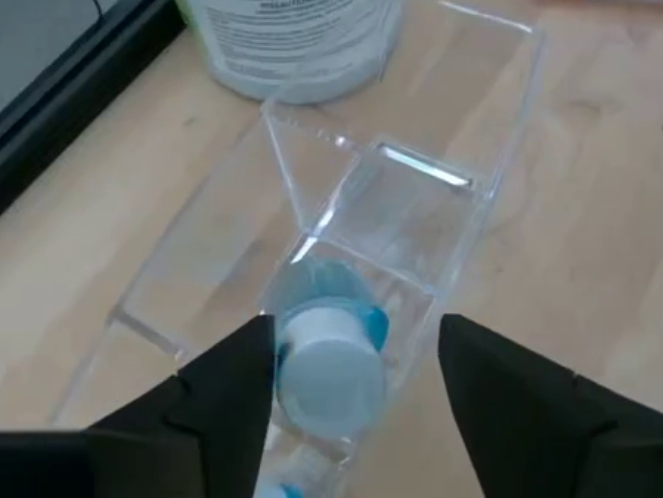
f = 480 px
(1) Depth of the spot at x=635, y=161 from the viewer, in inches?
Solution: Roughly 8 inches.
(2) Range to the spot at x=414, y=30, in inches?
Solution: Roughly 9 inches.
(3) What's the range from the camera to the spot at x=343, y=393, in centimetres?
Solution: Roughly 9 centimetres.
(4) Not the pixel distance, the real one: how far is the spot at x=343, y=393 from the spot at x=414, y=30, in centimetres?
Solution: Roughly 20 centimetres.
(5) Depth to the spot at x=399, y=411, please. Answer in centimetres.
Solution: Roughly 17 centimetres.
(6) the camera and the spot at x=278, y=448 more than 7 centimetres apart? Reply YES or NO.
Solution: YES.
